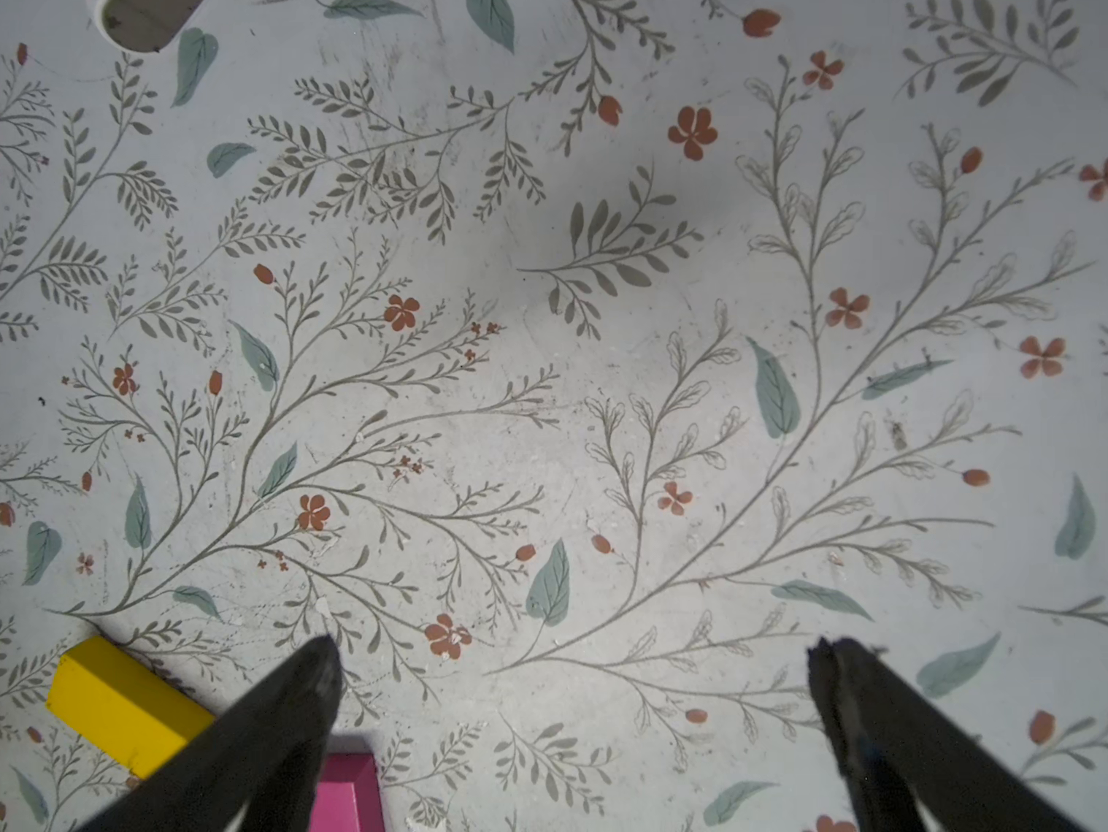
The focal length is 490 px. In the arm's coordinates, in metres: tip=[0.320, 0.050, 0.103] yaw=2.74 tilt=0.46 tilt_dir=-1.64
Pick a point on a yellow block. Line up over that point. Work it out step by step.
Yellow block: at (109, 699)
Where the gripper would land: (631, 520)
Offset right in the picture ≈ -0.226 m
Offset up in the picture ≈ -0.083 m
Picture right, in the arm's axes = (cos(yaw), sin(yaw)) = (cos(2.74), sin(2.74)) = (-0.920, 0.391)
Picture up, in the arm's axes = (-sin(yaw), cos(yaw)) = (-0.391, -0.920)
Move = offset right · picture right + offset up · picture up = -0.226 · (-0.920, 0.391) + (-0.083) · (-0.391, -0.920) = (0.240, -0.012) m
Target = tip + move = (0.320, 0.050) + (0.240, -0.012) = (0.560, 0.038) m
Length of the move = √(0.240² + (-0.012)²) = 0.240 m
Lined up before moving (within 0.02 m)? 0.240 ≥ 0.02, so no
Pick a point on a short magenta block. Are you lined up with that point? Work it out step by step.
Short magenta block: at (348, 787)
Where the gripper would land: (631, 520)
Offset right in the picture ≈ -0.113 m
Offset up in the picture ≈ -0.107 m
Picture right, in the arm's axes = (cos(yaw), sin(yaw)) = (cos(2.74), sin(2.74)) = (-0.920, 0.391)
Picture up, in the arm's axes = (-sin(yaw), cos(yaw)) = (-0.391, -0.920)
Move = offset right · picture right + offset up · picture up = -0.113 · (-0.920, 0.391) + (-0.107) · (-0.391, -0.920) = (0.146, 0.054) m
Target = tip + move = (0.320, 0.050) + (0.146, 0.054) = (0.466, 0.104) m
Length of the move = √(0.146² + 0.054²) = 0.156 m
Lined up (within 0.02 m)? 0.156 ≥ 0.02, so no
